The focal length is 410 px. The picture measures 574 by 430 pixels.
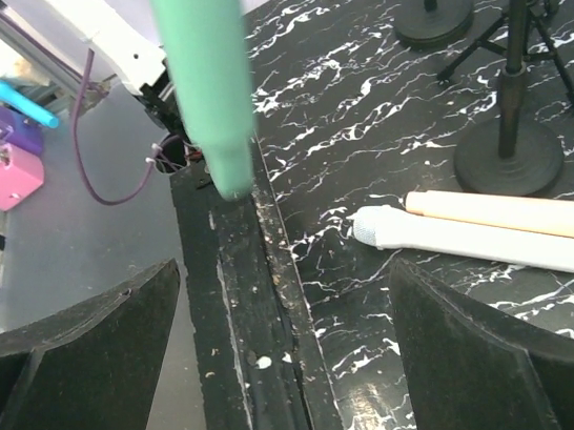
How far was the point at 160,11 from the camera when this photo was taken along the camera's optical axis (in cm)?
14.1

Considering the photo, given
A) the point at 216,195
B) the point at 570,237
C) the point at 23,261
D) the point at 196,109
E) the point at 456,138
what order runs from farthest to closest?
the point at 23,261, the point at 216,195, the point at 456,138, the point at 570,237, the point at 196,109

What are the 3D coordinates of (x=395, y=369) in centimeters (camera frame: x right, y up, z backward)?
(10.9, -15.5, -41.3)

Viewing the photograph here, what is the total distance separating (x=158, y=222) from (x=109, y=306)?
1.839ft

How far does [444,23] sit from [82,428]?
2.055ft

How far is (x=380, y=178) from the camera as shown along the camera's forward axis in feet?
1.688

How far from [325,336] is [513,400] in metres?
0.400

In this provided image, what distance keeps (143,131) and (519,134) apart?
603mm

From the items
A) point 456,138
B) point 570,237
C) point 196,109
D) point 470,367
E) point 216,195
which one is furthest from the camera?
point 216,195

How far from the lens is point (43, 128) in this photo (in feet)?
2.971

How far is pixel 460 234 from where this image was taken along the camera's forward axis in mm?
415

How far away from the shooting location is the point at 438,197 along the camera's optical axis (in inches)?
17.51

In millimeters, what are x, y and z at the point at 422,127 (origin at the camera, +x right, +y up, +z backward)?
(172, 111, -522)

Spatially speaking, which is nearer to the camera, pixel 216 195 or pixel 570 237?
pixel 570 237

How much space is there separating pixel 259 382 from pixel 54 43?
748 mm

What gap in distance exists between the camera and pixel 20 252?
74.4 centimetres

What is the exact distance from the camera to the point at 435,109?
525 millimetres

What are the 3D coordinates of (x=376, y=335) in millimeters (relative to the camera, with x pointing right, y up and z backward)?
(95, -127, -434)

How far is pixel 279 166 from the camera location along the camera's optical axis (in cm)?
58.9

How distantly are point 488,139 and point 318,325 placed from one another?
28.5cm

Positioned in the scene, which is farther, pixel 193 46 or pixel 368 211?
pixel 368 211

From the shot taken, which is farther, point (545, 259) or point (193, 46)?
point (545, 259)

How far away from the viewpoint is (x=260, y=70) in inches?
27.38
